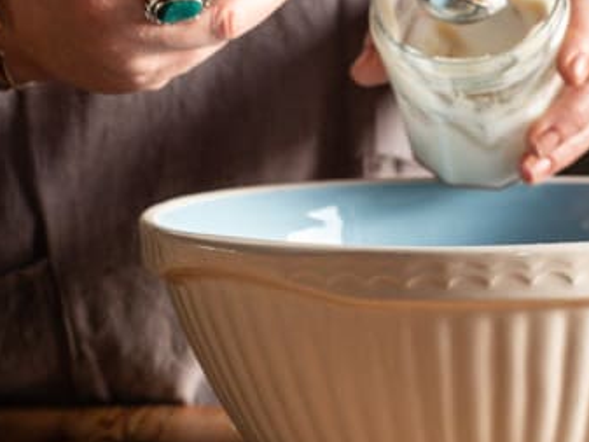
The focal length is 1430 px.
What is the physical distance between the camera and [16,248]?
81 centimetres

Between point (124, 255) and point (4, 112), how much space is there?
0.11 m

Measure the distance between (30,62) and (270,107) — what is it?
0.63ft

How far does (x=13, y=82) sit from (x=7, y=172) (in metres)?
0.12

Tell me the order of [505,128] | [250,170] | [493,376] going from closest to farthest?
[493,376] < [505,128] < [250,170]

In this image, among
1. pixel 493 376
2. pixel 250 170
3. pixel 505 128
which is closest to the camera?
pixel 493 376

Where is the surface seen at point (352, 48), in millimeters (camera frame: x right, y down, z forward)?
(34, -101, 835)

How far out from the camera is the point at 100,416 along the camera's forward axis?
2.61ft

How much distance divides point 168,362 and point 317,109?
170 millimetres

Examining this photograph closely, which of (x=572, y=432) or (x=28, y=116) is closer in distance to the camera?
(x=572, y=432)

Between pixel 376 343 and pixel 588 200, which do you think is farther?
pixel 588 200

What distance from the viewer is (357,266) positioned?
1.68ft

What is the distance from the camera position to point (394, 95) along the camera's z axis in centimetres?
81

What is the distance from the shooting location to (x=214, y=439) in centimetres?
74

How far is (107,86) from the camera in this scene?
65 cm

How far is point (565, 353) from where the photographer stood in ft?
1.70

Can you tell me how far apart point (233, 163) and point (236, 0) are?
8.9 inches

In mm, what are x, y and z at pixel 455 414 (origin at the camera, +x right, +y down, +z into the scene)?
(60, 72, 533)

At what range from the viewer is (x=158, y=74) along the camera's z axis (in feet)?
2.15

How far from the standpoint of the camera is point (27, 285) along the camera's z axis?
81 centimetres

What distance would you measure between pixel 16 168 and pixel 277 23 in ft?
0.56

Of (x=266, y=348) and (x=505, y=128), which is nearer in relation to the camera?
(x=266, y=348)

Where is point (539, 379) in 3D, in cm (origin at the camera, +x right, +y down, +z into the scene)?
(9, 6, 52)
